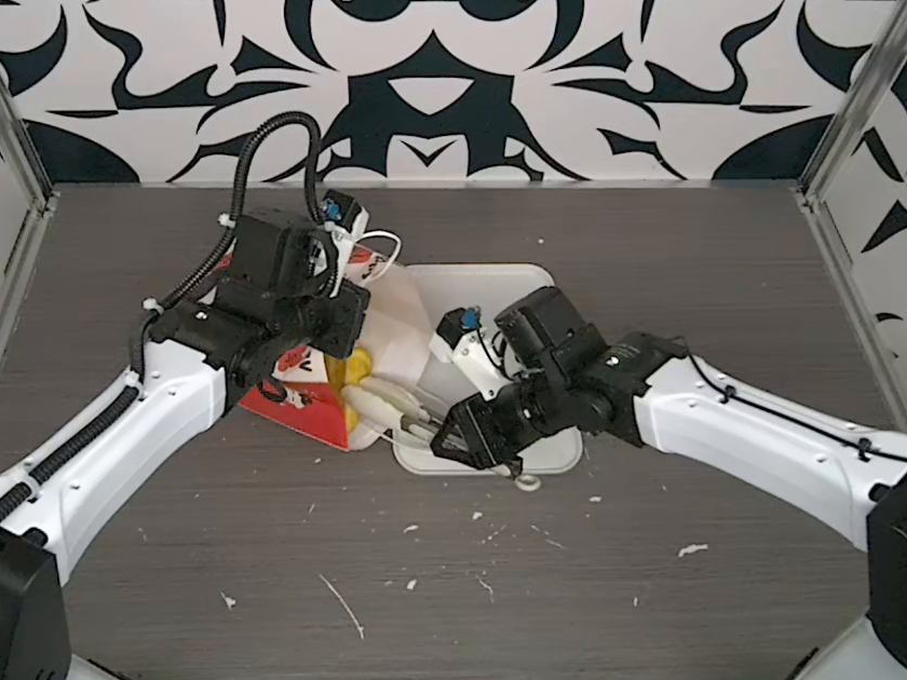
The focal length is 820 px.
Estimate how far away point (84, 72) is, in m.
1.121
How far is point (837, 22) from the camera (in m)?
1.063
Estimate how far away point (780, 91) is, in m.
1.152
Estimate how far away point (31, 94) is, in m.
1.144
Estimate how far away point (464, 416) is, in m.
0.751
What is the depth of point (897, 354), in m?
1.091
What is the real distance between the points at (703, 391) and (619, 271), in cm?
56.4
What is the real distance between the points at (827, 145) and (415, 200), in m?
0.610
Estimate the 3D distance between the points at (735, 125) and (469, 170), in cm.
39.3
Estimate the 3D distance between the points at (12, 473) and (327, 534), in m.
0.483
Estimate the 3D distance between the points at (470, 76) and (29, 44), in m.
0.594
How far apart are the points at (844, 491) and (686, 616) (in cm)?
42.7
